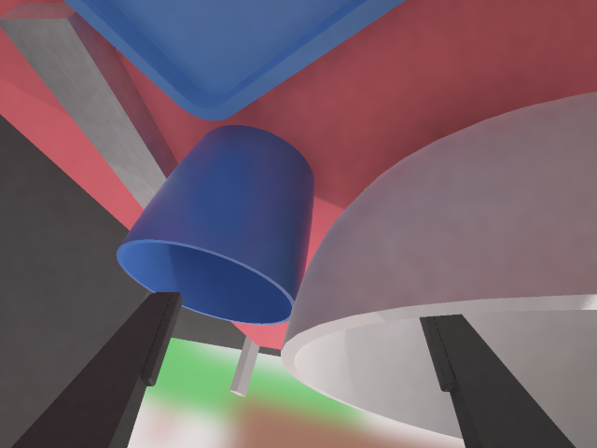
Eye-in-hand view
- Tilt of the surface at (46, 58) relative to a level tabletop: 0 degrees
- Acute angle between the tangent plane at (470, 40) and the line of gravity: 90 degrees
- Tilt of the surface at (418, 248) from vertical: 1 degree
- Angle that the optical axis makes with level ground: 33 degrees
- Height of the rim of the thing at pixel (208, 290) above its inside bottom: 6.3 cm
